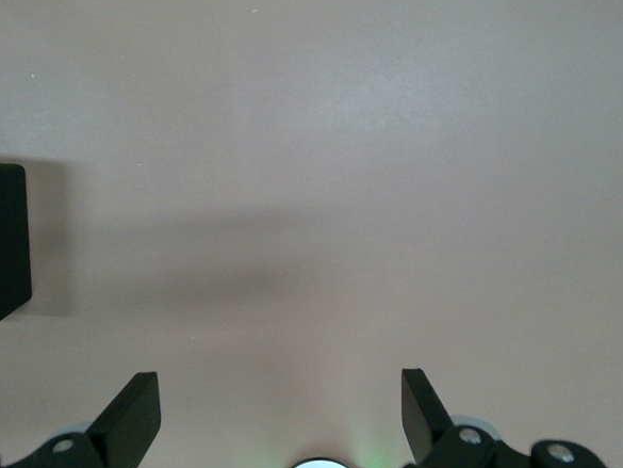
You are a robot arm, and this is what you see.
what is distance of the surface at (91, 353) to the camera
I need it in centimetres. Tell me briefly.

69.1 cm from the camera.

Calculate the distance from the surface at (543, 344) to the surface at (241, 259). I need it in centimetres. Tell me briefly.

51.0 cm or so.

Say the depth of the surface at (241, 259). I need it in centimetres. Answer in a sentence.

Its depth is about 65.2 cm.

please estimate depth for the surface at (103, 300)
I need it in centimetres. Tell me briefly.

67.0 cm or so.

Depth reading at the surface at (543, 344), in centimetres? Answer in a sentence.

That's 67.3 cm.

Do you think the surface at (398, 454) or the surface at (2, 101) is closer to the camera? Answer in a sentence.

I'd say the surface at (2, 101).

